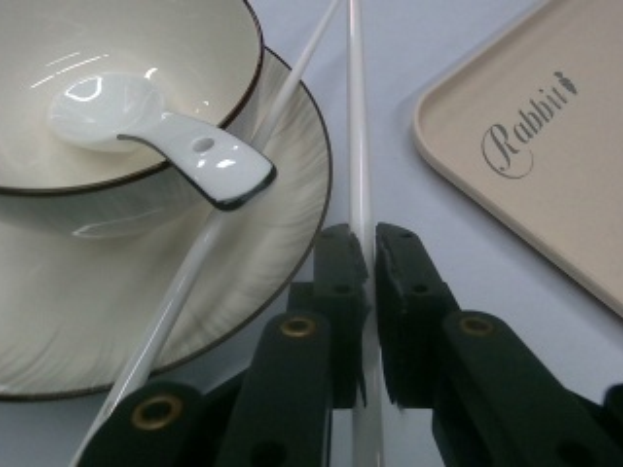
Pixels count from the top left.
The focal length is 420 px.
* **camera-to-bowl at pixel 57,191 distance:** 109 mm.
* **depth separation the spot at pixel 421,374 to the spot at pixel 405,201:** 132 mm.
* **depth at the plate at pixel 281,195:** 180 mm.
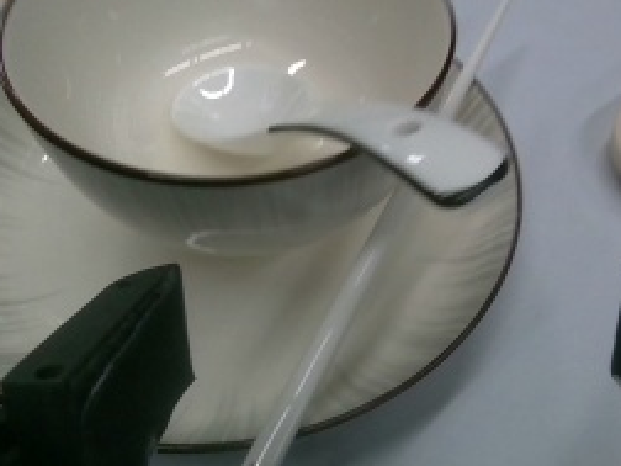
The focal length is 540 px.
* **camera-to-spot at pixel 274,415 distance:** 133 mm.
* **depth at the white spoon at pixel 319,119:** 118 mm.
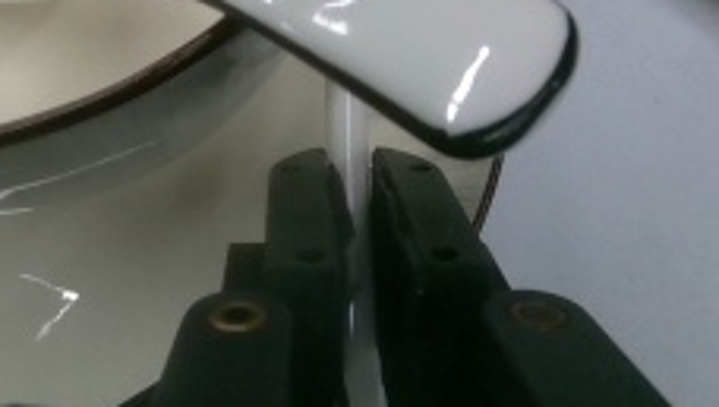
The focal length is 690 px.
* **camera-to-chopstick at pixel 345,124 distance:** 105 mm.
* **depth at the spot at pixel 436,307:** 77 mm.
